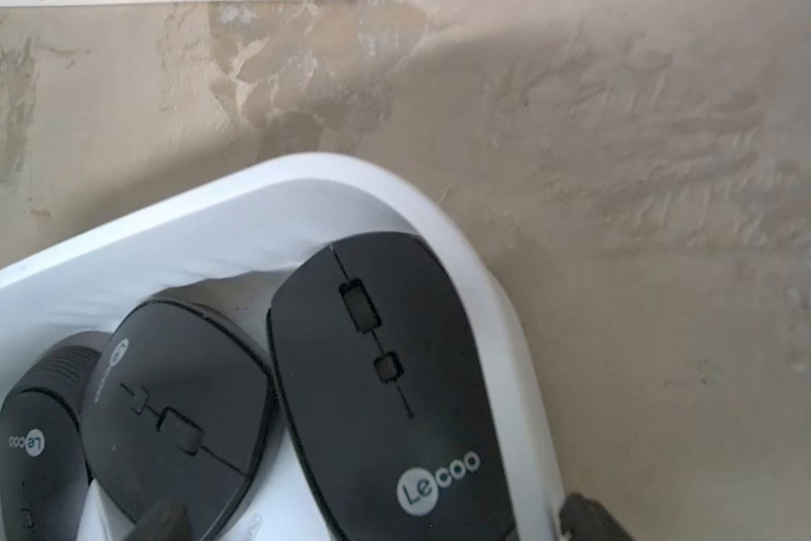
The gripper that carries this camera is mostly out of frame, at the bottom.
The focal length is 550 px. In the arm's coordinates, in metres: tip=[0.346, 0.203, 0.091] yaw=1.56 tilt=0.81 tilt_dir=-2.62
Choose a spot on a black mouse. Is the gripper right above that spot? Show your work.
Black mouse: pixel (388, 418)
Going straight down, the gripper lands at: (445, 498)
Gap right in the image ≈ -0.014 m
Gap up in the image ≈ 0.016 m
Image right, in the arm's axes = (cos(yaw), sin(yaw)) = (cos(1.56), sin(1.56)) = (0.011, 1.000)
Image up, in the arm's axes = (-sin(yaw), cos(yaw)) = (-1.000, 0.011)
Move = gap right × image right + gap up × image up = -0.014 × (0.011, 1.000) + 0.016 × (-1.000, 0.011) = (-0.016, -0.014) m
Target = tip + move = (0.346, 0.203) + (-0.016, -0.014) = (0.330, 0.189) m
Length of the move = √((-0.016)² + (-0.014)²) = 0.021 m
Lined up (within 0.02 m)? 0.021 ≥ 0.02, so no
